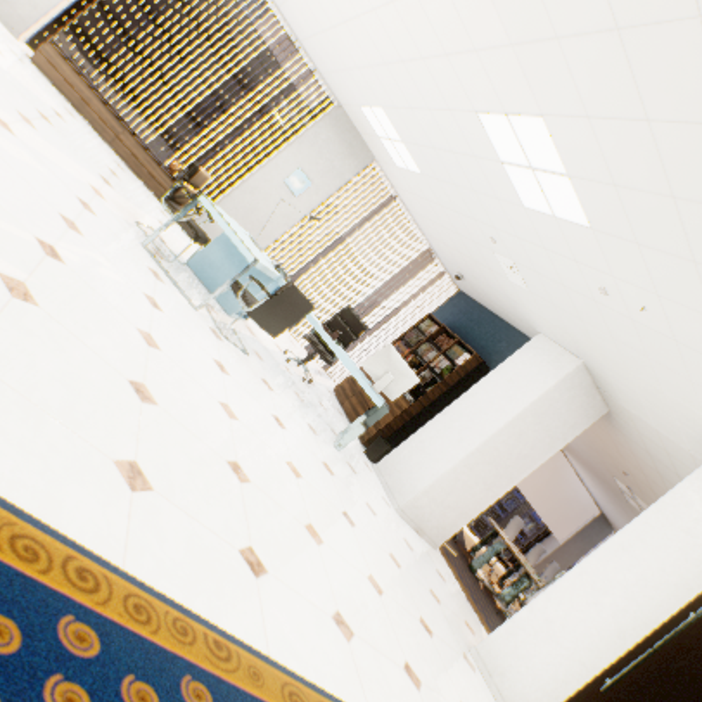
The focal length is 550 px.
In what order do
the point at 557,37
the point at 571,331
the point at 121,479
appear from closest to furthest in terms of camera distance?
the point at 121,479 < the point at 557,37 < the point at 571,331

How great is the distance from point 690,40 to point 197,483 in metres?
3.03

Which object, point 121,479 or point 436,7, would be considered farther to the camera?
point 436,7

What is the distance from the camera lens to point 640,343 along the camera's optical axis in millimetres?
4888

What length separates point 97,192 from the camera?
5277mm

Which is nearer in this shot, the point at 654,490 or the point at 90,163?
the point at 90,163

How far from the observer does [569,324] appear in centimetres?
624

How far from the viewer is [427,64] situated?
15.9 ft

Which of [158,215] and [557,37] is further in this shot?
[158,215]

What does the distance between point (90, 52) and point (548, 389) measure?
6223cm

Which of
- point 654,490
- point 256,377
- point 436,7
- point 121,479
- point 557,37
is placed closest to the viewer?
point 121,479

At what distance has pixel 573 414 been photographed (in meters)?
7.06

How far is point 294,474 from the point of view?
430 cm

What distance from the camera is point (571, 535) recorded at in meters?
14.3

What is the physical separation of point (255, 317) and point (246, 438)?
185 centimetres

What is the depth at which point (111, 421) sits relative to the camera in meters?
2.51

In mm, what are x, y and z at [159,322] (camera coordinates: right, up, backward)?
(-1371, 203, -4113)

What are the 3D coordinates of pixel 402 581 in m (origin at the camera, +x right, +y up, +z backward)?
(0.46, -2.01, -4.76)

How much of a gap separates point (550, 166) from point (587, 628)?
12.7 ft

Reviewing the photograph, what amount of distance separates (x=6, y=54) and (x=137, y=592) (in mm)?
6489

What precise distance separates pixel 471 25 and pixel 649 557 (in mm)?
4534

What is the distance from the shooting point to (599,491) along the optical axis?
12.5 meters

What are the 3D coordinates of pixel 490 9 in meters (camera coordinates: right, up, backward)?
(0.89, 2.15, -3.47)
